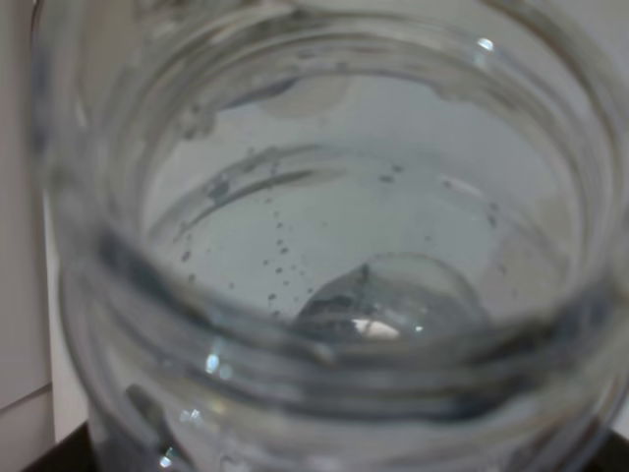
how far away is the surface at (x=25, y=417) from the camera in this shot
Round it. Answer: 40 cm
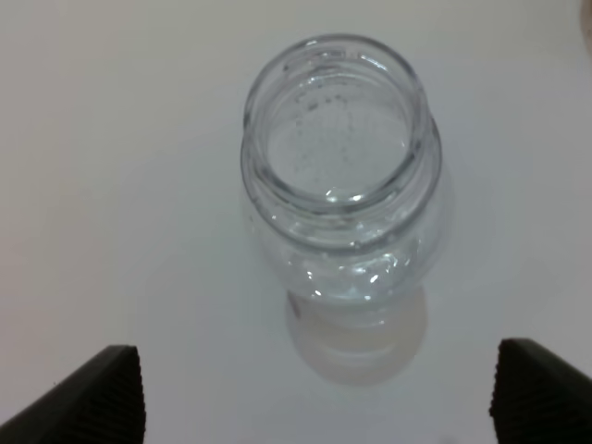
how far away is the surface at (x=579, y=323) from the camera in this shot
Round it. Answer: 22 cm
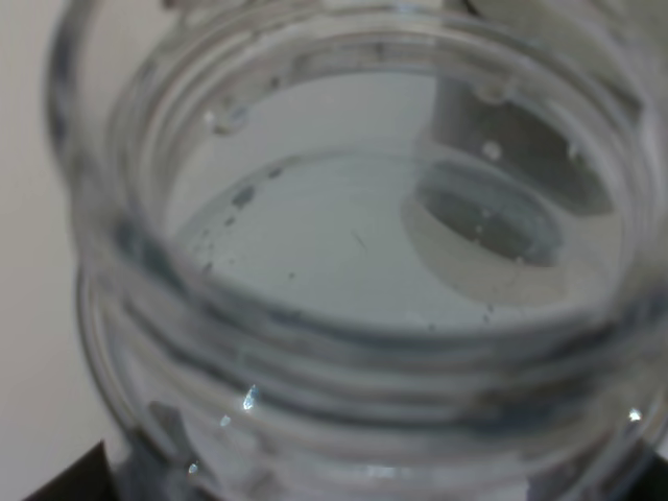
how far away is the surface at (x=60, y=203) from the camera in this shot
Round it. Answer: 17 cm
